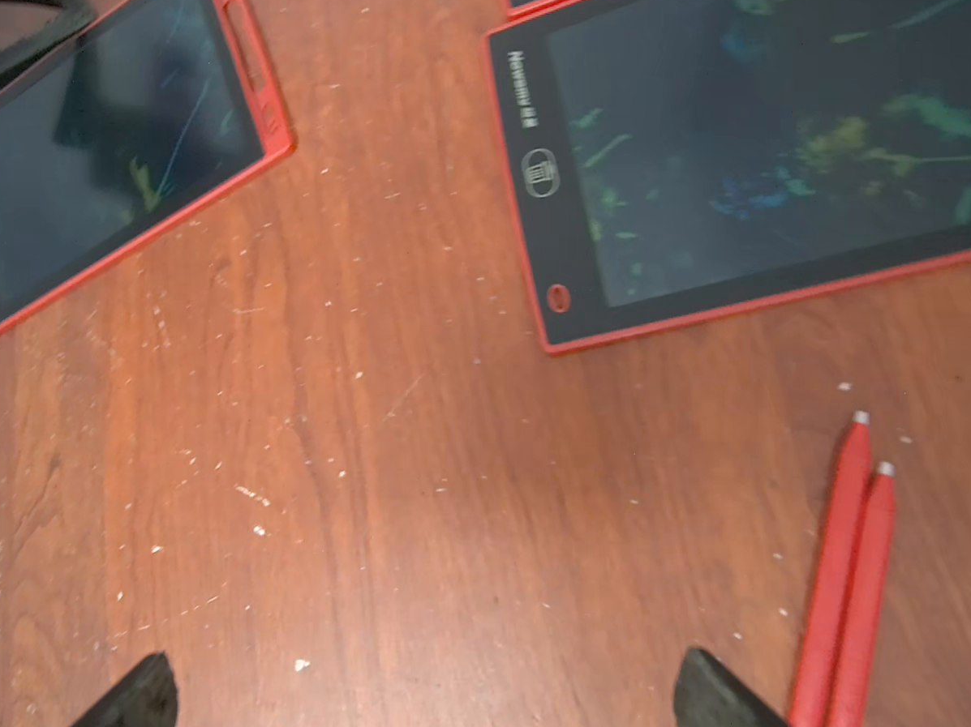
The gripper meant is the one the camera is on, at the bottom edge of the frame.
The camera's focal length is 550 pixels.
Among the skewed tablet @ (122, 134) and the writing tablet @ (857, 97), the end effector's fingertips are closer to the writing tablet.
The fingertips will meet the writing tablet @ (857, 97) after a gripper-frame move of 6.3 in right, 3.3 in up and 6.7 in forward.
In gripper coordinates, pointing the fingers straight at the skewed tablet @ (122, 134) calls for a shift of 6.9 in left and 2.6 in up.
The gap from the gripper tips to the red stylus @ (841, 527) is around 6.4 in.
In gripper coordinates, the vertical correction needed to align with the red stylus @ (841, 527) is 1.4 in down.
